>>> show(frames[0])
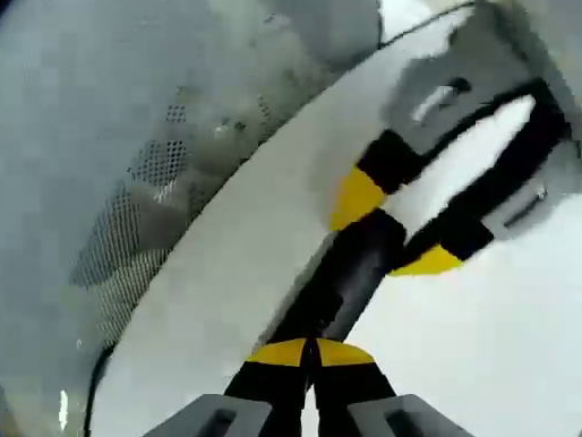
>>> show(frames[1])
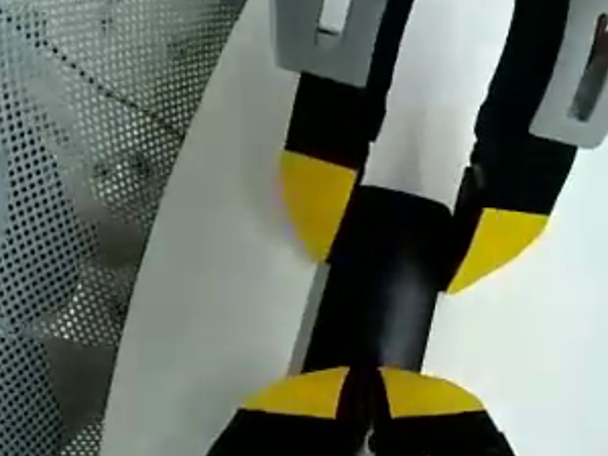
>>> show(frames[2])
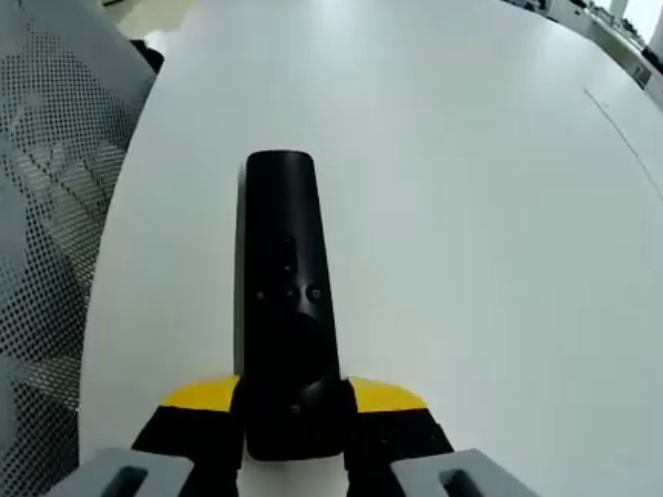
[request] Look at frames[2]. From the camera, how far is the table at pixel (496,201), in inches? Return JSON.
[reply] {"value_in": 7.5}
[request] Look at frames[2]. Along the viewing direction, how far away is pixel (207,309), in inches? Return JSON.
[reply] {"value_in": 5.4}
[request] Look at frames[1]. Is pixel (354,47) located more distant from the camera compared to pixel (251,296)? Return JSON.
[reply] {"value": false}
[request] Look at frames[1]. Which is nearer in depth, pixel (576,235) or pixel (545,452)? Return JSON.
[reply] {"value": "pixel (545,452)"}
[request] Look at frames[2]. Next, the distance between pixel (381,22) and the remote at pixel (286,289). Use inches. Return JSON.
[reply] {"value_in": 14.4}
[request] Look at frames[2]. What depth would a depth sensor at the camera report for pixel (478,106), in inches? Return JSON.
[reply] {"value_in": 9.7}
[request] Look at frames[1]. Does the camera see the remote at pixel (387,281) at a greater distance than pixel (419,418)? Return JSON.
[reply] {"value": true}
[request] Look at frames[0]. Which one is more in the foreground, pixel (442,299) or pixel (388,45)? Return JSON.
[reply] {"value": "pixel (442,299)"}
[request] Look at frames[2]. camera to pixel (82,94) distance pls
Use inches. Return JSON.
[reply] {"value_in": 6.7}
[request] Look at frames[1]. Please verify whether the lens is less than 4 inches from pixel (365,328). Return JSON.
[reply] {"value": false}
